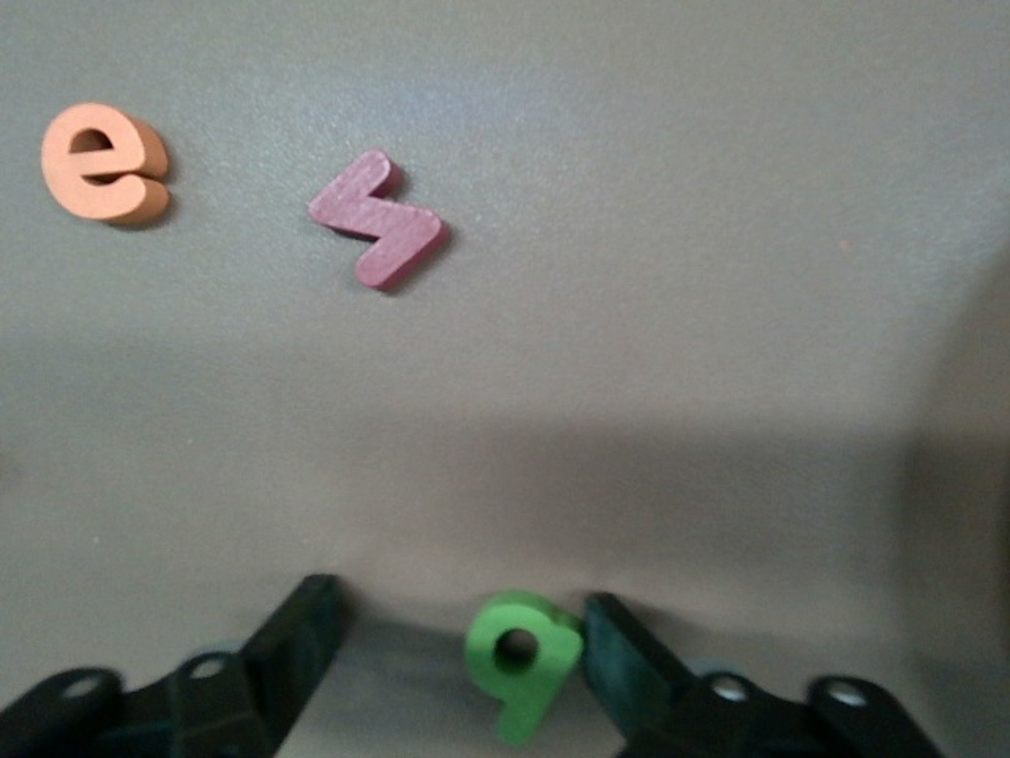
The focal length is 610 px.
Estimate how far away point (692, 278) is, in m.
0.135
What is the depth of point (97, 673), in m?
0.103
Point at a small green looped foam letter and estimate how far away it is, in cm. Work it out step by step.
Pixel: (524, 679)
Opposite edges: (468, 635), (559, 691)
Apparent size = √((559 - 468)² + (691 - 635)²) = 107 px
Actual size ≈ 2.5 cm
Depth = focal length × actual size / apparent size = 610 × 2.5 / 107 = 14.3 cm
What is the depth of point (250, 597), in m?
0.152
